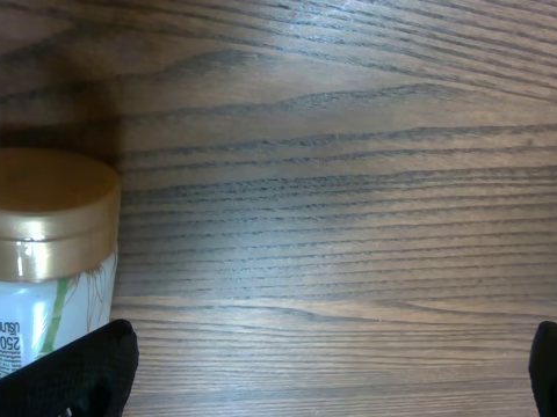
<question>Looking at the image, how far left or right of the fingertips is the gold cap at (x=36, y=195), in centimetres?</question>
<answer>8.9cm to the left.</answer>
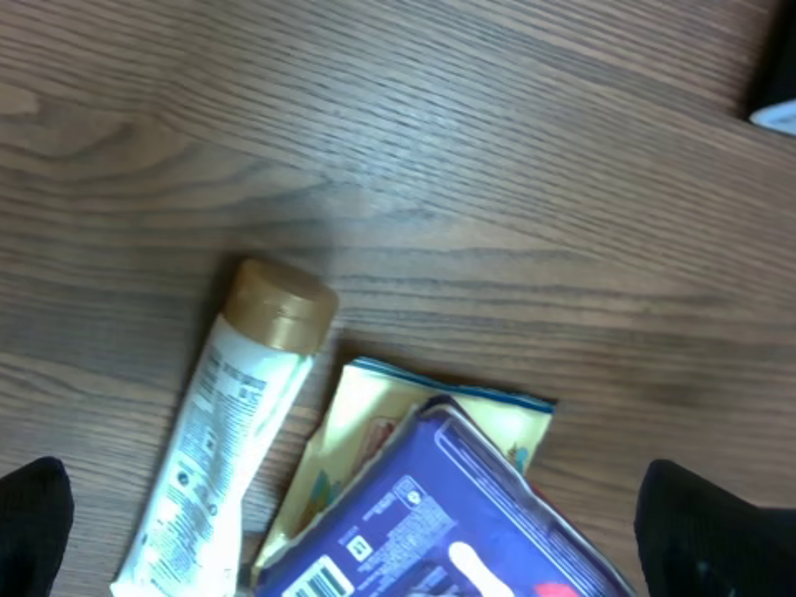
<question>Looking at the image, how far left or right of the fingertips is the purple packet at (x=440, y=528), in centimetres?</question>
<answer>4.0cm to the right.</answer>
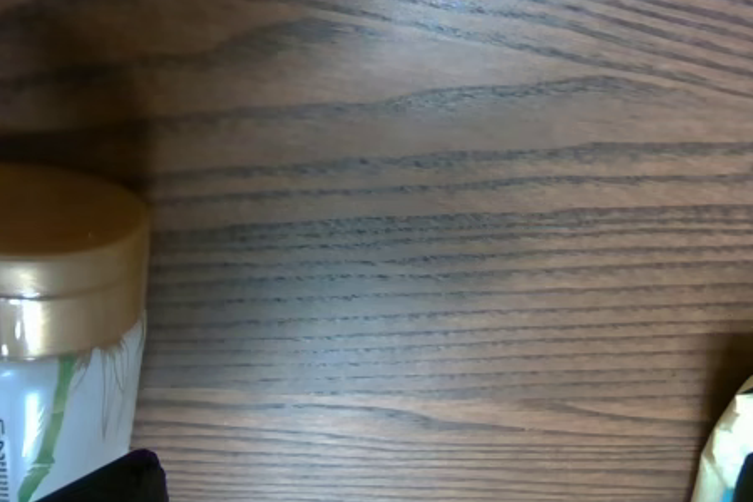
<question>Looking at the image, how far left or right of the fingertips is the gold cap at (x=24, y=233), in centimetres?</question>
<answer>8.5cm to the left.</answer>
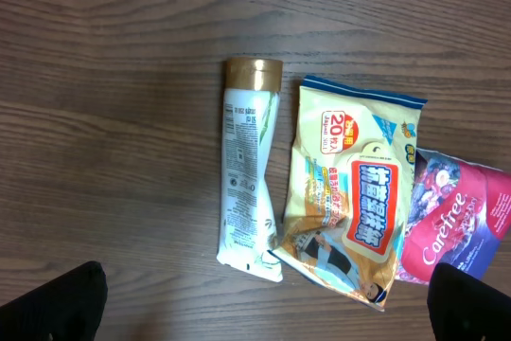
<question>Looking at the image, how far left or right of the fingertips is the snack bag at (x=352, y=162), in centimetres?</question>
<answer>8.3cm to the right.</answer>
